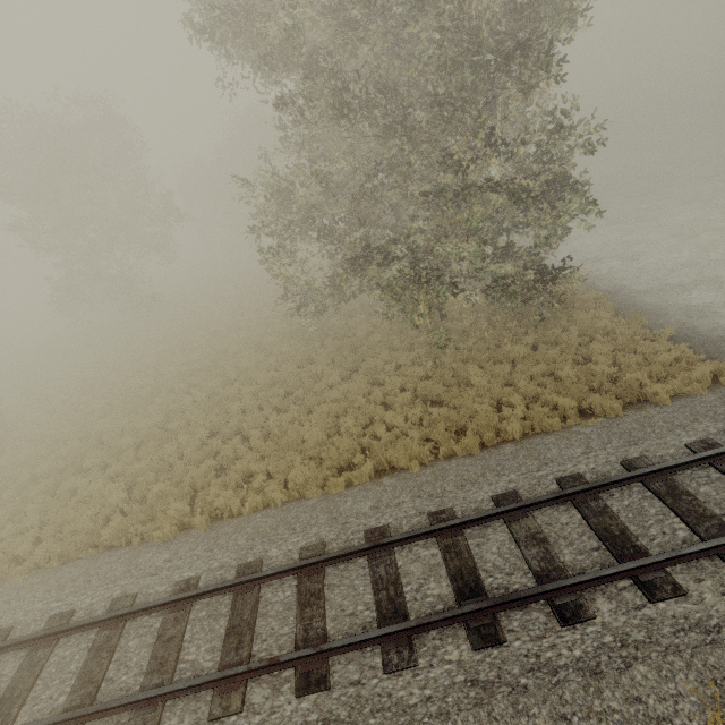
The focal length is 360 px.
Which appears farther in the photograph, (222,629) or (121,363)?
(121,363)

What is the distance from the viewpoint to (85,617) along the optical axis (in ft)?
24.8

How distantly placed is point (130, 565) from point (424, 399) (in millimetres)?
9192

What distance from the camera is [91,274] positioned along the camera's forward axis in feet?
84.7

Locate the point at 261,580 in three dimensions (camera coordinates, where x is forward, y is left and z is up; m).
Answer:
(7.25, 2.03, -4.36)

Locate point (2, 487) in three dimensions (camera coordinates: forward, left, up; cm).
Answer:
(1351, 1340, -466)

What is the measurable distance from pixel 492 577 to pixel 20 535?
13.7 m

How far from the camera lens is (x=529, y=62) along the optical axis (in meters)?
8.98

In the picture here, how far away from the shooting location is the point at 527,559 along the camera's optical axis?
6.41 metres

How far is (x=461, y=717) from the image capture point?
503cm

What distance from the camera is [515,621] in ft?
18.7

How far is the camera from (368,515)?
8.12 metres

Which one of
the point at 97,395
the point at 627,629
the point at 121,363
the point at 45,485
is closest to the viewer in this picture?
the point at 627,629

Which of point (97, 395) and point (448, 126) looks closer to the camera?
point (448, 126)

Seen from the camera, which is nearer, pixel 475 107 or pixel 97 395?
pixel 475 107

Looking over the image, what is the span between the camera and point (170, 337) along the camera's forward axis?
2389cm

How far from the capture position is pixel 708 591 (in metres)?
5.43

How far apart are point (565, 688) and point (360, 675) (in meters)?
2.92

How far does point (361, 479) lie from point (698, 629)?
650 cm

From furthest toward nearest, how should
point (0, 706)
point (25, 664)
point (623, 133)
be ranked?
point (623, 133) > point (25, 664) > point (0, 706)

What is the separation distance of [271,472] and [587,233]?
79.1ft

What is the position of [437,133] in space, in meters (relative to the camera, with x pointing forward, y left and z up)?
(9.20, -1.91, 5.82)
